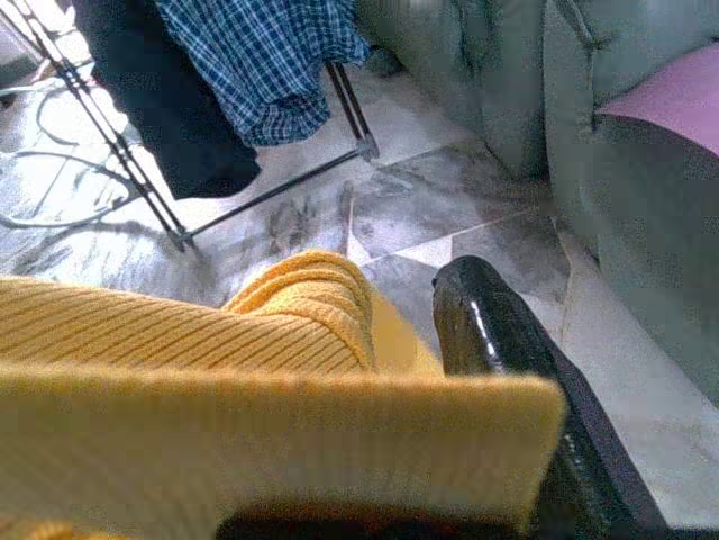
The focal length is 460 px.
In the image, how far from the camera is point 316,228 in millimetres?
1142

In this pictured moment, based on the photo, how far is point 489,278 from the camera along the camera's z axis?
0.084 meters

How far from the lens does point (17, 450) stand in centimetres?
5.3

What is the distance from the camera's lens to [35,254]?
1441 millimetres

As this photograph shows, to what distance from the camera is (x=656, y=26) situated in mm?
495

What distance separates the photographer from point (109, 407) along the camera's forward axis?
0.051 metres

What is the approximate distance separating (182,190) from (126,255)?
79.8 centimetres

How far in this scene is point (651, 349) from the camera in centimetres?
77.4

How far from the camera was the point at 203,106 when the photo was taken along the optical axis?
63.8 centimetres

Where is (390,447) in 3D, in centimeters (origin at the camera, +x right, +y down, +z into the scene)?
(0.3, 2.1, 5.2)

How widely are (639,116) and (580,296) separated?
0.444 metres

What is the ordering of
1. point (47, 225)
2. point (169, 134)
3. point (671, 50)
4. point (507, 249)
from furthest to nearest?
point (47, 225)
point (507, 249)
point (169, 134)
point (671, 50)

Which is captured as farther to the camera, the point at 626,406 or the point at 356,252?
the point at 356,252

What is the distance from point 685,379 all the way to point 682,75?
0.494 m

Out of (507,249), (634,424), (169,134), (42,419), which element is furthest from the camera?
(507,249)

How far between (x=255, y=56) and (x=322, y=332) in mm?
593

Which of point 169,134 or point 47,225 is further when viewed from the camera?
point 47,225

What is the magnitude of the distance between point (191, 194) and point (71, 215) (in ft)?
3.709

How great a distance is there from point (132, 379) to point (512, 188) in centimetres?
107.8

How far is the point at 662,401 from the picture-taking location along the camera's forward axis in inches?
28.55

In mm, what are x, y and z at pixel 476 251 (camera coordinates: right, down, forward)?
(247, -32, 974)

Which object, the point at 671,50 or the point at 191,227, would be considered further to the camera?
the point at 191,227

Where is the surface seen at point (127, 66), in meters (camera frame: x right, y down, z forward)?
(-0.296, -0.252, 0.566)
